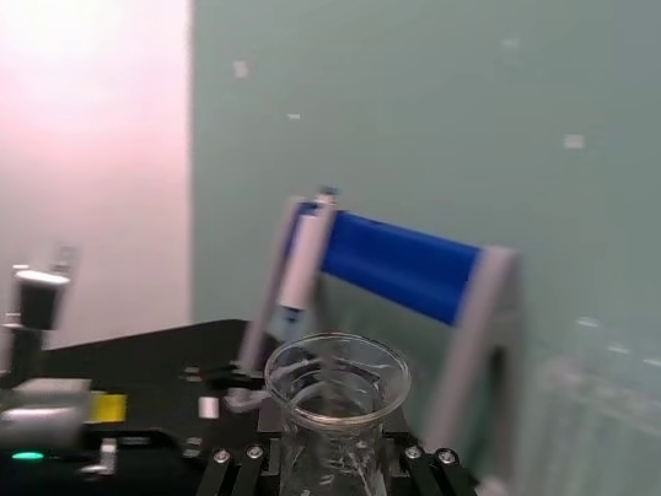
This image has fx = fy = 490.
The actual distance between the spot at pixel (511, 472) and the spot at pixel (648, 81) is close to 365 millimeters.
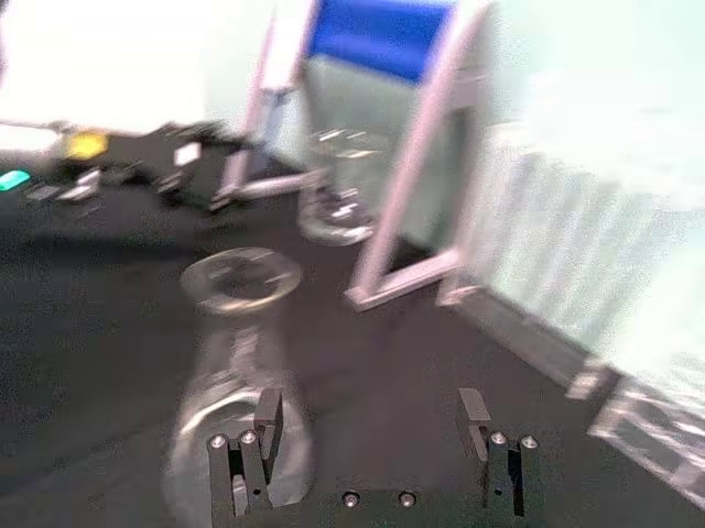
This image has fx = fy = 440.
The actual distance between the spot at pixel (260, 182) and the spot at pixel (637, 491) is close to 549 millimeters.
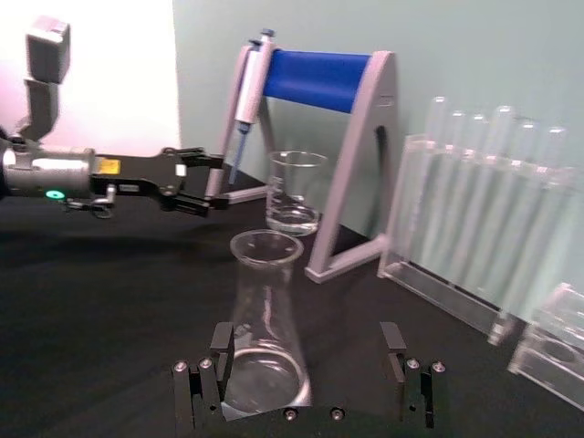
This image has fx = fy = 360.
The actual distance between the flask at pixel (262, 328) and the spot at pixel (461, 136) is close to 292 millimeters.
